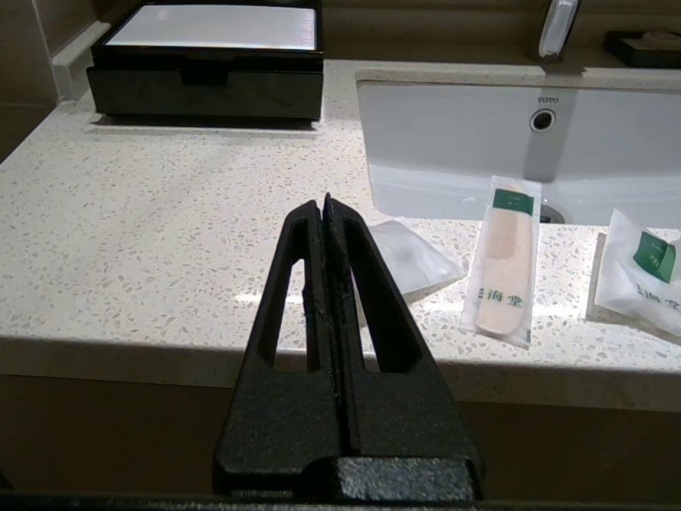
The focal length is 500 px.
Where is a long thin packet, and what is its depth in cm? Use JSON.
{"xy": [506, 267], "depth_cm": 31.8}
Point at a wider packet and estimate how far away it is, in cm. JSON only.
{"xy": [651, 282], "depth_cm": 29.2}
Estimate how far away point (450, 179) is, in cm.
65.3
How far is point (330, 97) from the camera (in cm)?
53.4
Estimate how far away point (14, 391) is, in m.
0.326
